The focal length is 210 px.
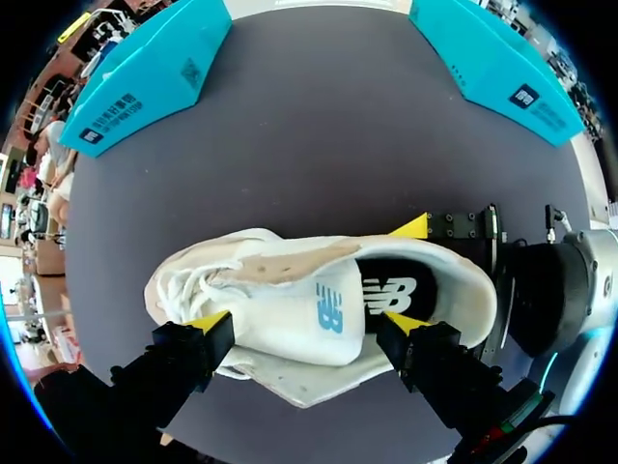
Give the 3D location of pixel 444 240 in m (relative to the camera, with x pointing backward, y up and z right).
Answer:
(-0.135, -0.003, 0.108)

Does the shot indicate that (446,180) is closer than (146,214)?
Yes

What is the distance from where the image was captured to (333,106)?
204 millimetres

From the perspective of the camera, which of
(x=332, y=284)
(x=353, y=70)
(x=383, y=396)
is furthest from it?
(x=353, y=70)

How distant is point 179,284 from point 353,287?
114 mm

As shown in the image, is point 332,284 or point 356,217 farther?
point 356,217

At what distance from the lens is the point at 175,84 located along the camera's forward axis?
0.576ft

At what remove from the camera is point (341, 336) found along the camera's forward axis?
99 millimetres

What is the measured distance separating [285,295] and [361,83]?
0.859 ft

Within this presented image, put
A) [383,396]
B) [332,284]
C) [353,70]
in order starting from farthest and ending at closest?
[353,70], [383,396], [332,284]

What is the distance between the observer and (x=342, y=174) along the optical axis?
19.7 centimetres

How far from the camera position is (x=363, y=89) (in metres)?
0.20

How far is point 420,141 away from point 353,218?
126 millimetres

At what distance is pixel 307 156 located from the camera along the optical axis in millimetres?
202

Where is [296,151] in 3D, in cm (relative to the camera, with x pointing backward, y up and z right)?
(-20.4, 9.1, -1.1)

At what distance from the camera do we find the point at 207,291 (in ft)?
0.37

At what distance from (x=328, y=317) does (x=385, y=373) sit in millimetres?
152

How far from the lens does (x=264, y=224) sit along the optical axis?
20.2 cm

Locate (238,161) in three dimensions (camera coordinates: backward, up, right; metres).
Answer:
(-0.210, 0.084, -0.077)

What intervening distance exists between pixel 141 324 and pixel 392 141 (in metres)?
0.42

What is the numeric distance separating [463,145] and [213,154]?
1.028ft

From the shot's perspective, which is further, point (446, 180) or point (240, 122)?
point (240, 122)

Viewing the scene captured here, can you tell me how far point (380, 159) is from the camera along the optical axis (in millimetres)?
194
